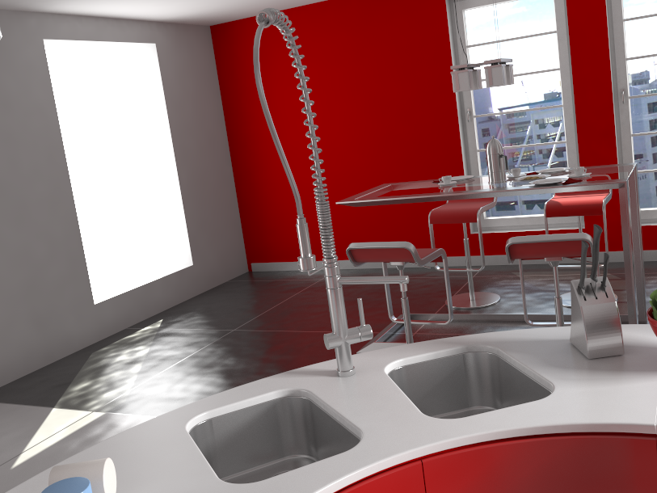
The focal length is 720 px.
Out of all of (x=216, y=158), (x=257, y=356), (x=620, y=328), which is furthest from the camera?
(x=216, y=158)

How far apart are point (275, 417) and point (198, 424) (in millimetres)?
202

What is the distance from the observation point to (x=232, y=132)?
24.5ft

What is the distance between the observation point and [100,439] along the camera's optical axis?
3.90 metres

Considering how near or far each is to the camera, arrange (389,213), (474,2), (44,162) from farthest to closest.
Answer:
(389,213) > (474,2) > (44,162)

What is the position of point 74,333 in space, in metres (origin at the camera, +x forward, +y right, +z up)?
(5.63, -1.98, -0.68)

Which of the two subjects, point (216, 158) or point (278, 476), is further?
point (216, 158)

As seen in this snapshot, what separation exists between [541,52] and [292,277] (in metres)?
3.14

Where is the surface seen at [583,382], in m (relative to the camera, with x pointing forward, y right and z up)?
(1.61, 0.57, -0.31)

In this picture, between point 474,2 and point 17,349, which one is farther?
point 474,2

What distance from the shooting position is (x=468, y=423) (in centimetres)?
149

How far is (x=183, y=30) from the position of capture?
6.93 m

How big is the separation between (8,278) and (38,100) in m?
1.35

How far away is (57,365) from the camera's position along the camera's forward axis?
534 cm

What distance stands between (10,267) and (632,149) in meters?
4.93

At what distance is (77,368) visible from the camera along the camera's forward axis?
5.19m

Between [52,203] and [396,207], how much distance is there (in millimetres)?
3072

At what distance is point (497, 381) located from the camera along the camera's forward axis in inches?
76.0

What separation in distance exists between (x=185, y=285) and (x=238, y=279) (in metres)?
0.75

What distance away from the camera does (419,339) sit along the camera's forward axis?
479 centimetres

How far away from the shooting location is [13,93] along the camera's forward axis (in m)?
5.19

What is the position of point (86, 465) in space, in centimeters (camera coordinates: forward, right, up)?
(132, -44, -40)

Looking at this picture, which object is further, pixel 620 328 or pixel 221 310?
pixel 221 310
